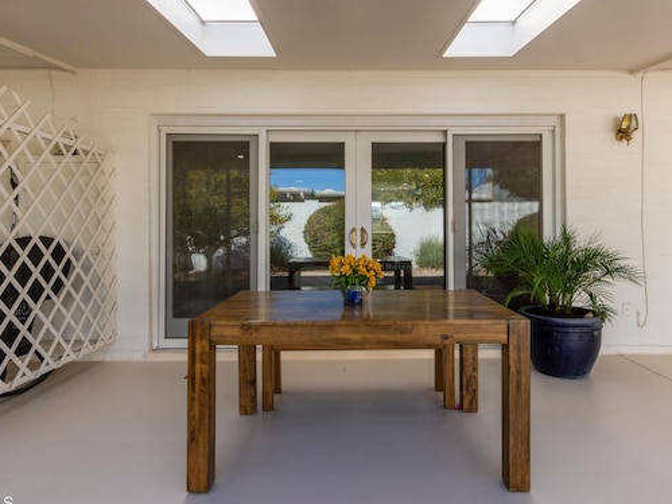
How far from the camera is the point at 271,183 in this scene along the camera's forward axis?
333cm

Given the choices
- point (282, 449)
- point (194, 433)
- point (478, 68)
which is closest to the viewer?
point (194, 433)

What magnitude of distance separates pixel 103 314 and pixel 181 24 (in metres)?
2.08

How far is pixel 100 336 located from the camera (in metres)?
3.05

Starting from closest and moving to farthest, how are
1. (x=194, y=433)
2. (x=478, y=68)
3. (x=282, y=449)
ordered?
(x=194, y=433), (x=282, y=449), (x=478, y=68)

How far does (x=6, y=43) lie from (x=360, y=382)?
3088 mm

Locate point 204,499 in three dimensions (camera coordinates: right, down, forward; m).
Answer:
(-0.48, 0.91, 1.56)

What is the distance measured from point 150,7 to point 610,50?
290 cm

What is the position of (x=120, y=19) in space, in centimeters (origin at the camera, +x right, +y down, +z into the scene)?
(-122, -132, 235)

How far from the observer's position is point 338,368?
304cm

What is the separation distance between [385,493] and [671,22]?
2.95m

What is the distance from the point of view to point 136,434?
6.78 ft

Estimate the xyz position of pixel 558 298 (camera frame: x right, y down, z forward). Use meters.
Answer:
(1.55, 0.32, 2.85)

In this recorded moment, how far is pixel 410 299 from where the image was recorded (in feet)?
6.80

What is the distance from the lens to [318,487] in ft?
5.34

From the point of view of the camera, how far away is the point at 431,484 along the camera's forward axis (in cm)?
163

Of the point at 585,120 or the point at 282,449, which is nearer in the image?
the point at 282,449

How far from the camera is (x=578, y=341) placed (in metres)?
2.66

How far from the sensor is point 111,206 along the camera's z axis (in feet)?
10.4

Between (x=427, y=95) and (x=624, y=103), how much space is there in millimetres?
1524

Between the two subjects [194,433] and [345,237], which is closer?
[194,433]

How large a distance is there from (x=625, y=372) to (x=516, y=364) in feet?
6.12

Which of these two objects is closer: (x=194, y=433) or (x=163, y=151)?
(x=194, y=433)
